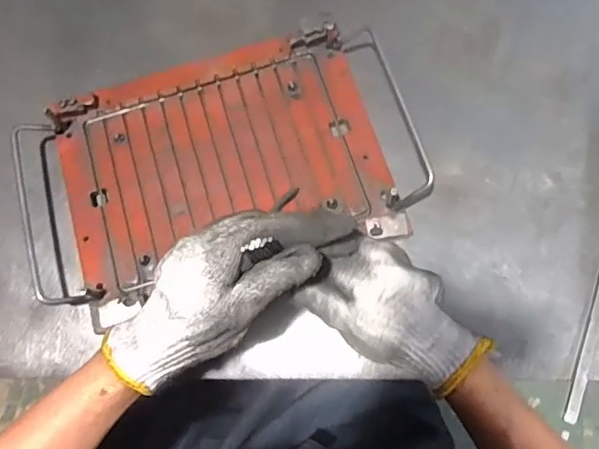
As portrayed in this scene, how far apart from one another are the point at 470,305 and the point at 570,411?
11.6 centimetres

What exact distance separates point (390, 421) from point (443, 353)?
28.3cm

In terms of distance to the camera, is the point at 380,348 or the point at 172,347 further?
the point at 380,348

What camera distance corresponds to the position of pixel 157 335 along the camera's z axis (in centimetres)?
33.7

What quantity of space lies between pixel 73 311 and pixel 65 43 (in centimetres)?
30.5

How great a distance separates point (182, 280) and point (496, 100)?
14.83 inches

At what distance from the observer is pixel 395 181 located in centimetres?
52.1

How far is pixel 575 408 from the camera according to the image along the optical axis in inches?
17.80

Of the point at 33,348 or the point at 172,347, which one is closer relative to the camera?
the point at 172,347

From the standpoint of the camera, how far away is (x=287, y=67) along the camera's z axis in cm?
56.3

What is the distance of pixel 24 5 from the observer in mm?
610

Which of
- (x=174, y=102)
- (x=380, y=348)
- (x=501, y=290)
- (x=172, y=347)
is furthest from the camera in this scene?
(x=174, y=102)

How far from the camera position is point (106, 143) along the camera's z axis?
548 mm

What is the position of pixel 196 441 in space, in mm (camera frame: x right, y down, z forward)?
(-110, 231, 581)

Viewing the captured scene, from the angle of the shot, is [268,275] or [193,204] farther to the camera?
[193,204]

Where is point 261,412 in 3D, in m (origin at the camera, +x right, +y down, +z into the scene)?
(-0.042, 0.208, 0.605)

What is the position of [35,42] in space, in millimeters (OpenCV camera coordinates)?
(-291, -201, 603)

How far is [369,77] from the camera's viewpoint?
1.798ft

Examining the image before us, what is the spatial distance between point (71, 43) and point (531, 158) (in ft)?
1.664

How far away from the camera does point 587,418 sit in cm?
113.1

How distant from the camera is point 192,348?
0.338 m

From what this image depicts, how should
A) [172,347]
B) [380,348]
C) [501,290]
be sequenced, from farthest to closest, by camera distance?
[501,290] → [380,348] → [172,347]

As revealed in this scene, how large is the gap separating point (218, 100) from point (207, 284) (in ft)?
0.915
